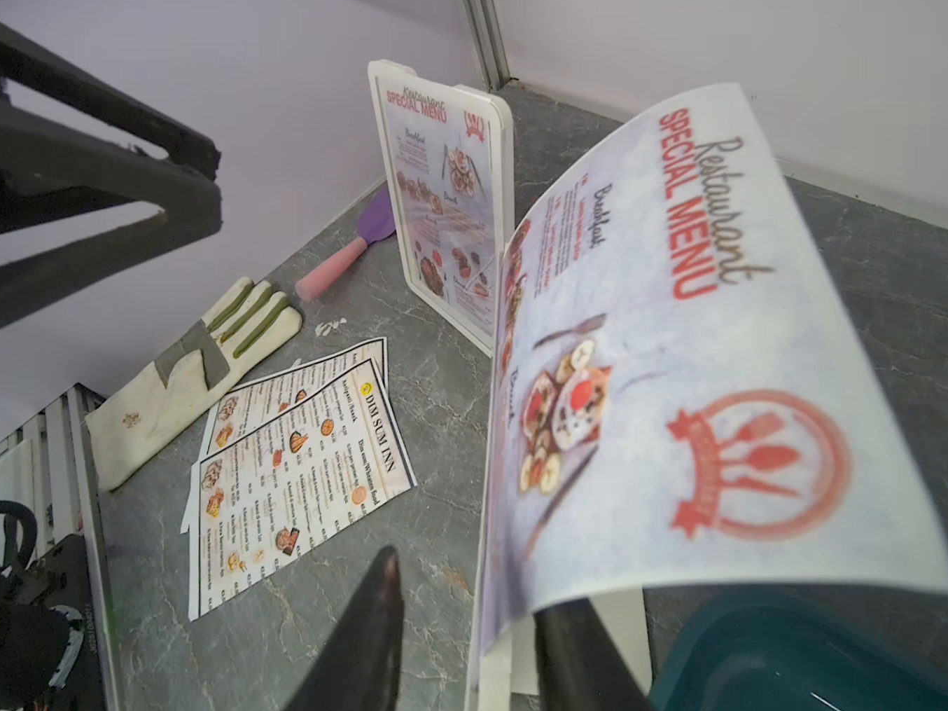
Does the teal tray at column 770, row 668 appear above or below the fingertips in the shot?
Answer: Below
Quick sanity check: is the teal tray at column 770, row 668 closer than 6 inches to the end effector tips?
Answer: No
